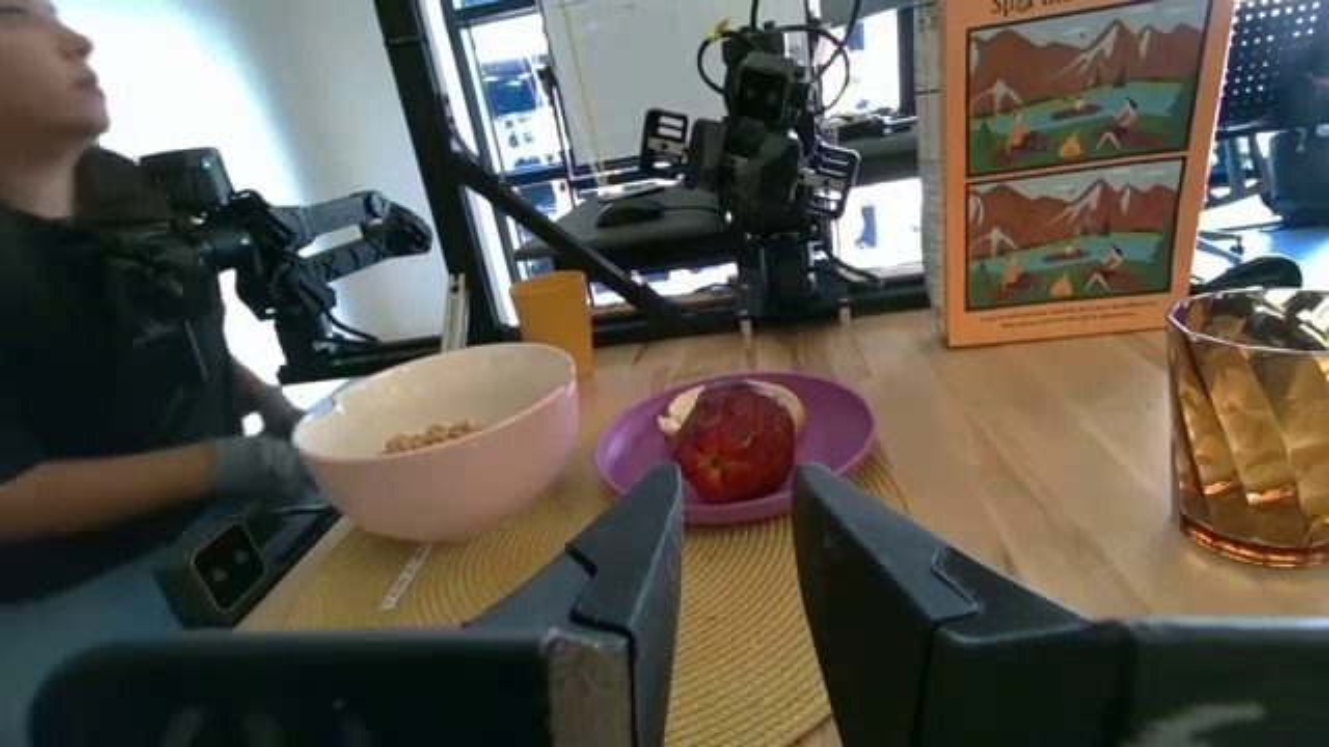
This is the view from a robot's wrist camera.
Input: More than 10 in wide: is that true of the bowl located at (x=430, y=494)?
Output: no
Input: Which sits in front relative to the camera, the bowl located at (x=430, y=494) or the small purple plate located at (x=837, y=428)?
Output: the bowl
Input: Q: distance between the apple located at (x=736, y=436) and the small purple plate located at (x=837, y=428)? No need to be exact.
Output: around 5 in
